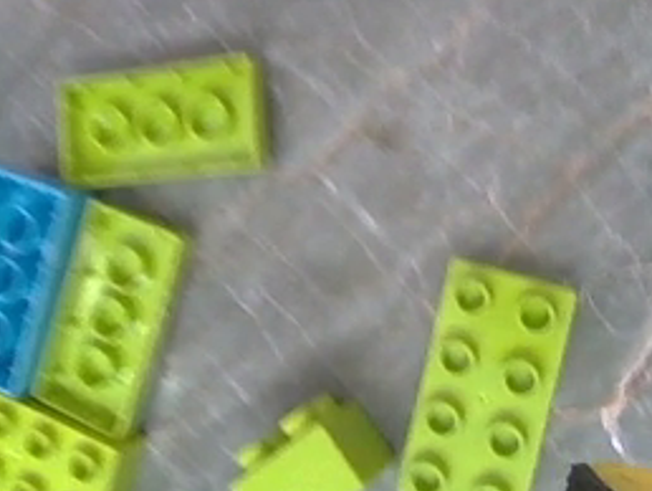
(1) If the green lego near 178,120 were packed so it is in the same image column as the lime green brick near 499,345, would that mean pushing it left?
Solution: no
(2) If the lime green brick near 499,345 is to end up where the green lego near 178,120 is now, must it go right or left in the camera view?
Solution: left
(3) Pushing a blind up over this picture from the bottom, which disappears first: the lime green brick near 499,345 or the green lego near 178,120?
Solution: the lime green brick
